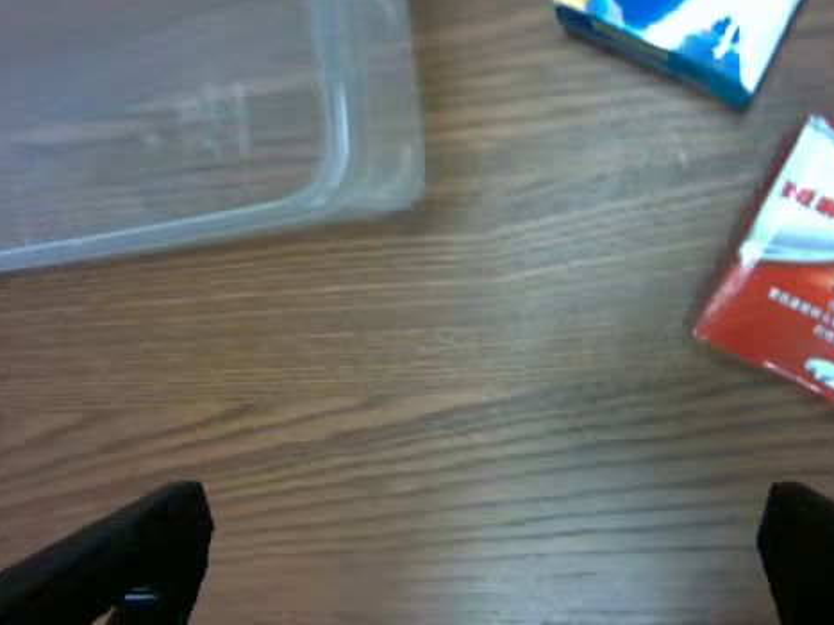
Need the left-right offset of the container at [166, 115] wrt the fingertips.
Left: 16.4 centimeters.
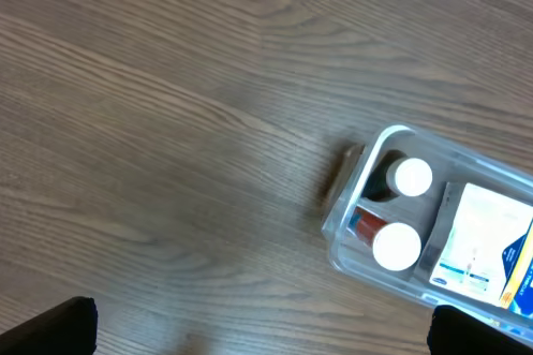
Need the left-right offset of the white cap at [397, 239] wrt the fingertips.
Right: 9.6 centimeters.
